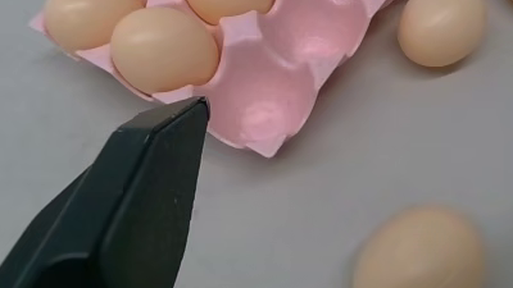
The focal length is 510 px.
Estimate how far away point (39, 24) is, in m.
0.218
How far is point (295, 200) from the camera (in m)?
0.188
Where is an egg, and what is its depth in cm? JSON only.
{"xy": [421, 266], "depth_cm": 14.3}
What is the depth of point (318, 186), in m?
0.192
